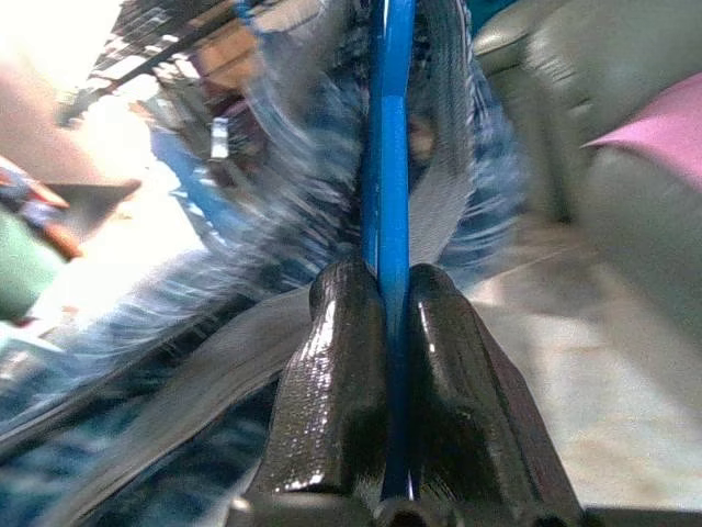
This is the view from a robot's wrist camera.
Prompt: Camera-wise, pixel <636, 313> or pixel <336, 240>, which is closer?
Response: pixel <336, 240>

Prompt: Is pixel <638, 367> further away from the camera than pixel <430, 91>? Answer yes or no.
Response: Yes

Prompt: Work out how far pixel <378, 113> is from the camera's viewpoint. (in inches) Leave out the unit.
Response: 4.1

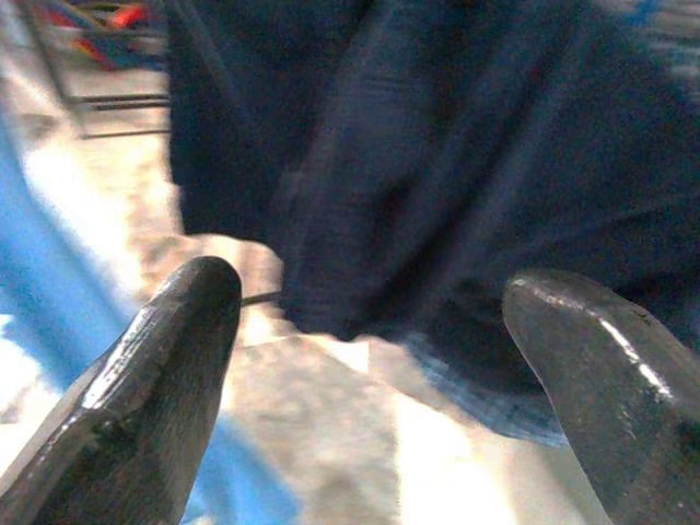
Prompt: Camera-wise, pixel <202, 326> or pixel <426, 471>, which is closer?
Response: pixel <202, 326>

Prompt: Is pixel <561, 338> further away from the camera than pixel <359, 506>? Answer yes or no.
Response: No

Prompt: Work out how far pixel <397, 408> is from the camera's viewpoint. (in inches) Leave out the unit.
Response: 33.7

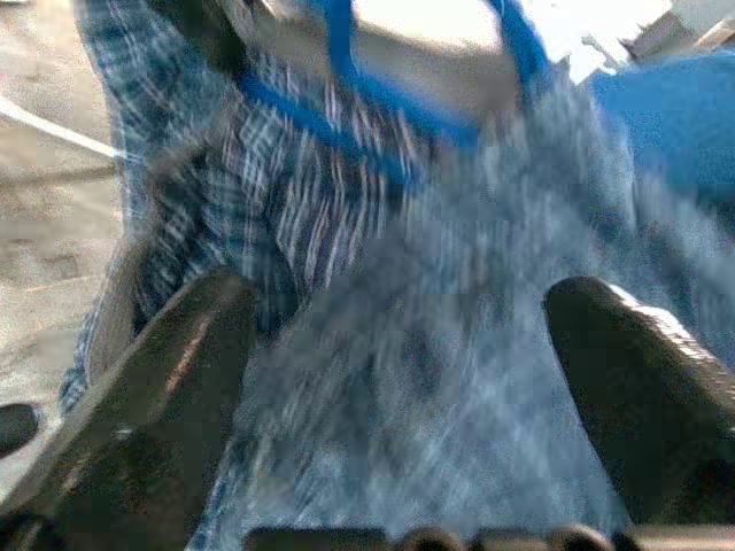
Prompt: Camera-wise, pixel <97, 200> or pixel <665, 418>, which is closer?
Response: pixel <665, 418>

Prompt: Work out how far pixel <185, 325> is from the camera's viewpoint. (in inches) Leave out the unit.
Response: 2.9

